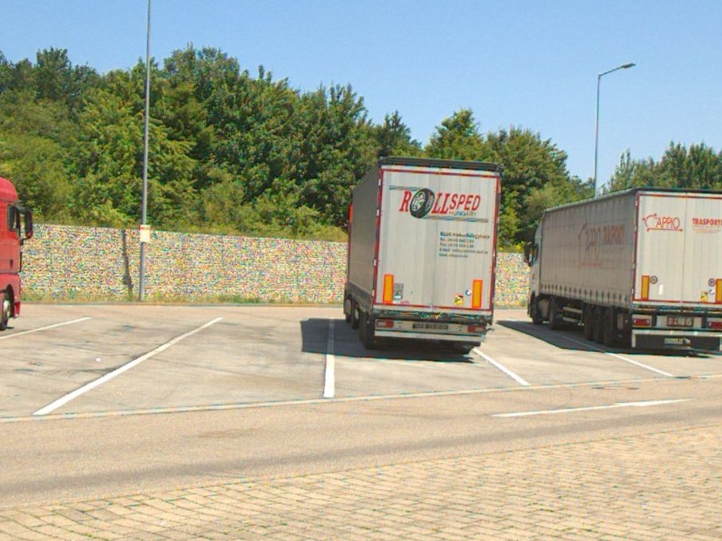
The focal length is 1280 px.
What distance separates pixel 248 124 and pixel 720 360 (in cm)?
3089

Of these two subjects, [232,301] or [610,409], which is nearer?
[610,409]

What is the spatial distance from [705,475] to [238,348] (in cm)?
1796

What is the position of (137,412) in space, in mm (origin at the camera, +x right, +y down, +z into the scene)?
(-2834, 1708, 16160)

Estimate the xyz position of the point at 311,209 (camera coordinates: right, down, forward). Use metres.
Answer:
(-2.30, -2.75, 59.92)

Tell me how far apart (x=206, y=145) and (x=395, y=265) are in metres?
30.3

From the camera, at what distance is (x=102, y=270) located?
4736 cm

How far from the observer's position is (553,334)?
3909 centimetres

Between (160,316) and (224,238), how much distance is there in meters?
12.7

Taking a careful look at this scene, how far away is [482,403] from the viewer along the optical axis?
18.0m

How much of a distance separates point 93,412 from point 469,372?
990 centimetres

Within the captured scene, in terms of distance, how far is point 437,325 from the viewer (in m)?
27.0

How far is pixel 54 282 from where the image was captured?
45886 mm

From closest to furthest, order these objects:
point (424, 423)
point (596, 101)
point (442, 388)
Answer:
point (424, 423), point (442, 388), point (596, 101)

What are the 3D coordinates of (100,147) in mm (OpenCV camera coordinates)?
(-10509, -4754, 51863)

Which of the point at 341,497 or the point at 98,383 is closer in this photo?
the point at 341,497

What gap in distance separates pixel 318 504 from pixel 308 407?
8.69 meters

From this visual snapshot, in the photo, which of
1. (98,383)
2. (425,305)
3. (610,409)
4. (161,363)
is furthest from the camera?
(425,305)

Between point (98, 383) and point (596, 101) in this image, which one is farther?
point (596, 101)

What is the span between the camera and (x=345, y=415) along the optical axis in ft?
52.1

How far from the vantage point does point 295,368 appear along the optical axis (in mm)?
23089

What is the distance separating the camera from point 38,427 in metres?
14.0

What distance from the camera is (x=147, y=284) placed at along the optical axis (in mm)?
48726
